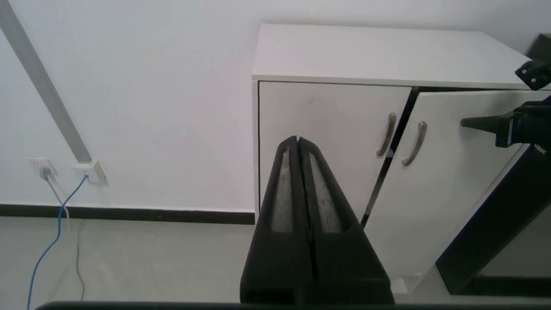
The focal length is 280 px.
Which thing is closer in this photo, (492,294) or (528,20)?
(528,20)

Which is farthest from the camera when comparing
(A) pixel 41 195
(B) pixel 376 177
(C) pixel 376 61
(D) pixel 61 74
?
(A) pixel 41 195

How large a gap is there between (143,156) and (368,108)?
2.511 feet

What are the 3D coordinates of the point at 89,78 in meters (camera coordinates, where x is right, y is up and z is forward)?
(-0.508, 0.218, 0.775)

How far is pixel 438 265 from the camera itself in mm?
1055

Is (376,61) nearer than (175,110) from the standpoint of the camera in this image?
Yes

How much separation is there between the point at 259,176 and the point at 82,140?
68.1 cm

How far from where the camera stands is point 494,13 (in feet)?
2.193

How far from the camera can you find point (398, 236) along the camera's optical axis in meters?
0.762

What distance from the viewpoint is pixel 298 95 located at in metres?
0.472

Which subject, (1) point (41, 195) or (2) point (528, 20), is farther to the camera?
(1) point (41, 195)

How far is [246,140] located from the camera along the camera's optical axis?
910mm

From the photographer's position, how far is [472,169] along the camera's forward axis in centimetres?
59.3

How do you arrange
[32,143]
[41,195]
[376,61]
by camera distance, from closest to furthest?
1. [376,61]
2. [32,143]
3. [41,195]

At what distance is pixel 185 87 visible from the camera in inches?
31.12

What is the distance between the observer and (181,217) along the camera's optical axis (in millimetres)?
1158

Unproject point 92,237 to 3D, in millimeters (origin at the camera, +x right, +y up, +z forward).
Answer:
(-723, -312, 1125)

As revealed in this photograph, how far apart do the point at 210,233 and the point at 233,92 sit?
0.616m

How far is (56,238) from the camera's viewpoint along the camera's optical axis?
3.659 ft

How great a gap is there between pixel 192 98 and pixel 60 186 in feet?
2.229

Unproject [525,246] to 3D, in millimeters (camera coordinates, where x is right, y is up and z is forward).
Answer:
(701, -246, 793)

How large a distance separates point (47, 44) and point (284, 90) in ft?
2.179

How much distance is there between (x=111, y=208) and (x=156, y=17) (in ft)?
2.614
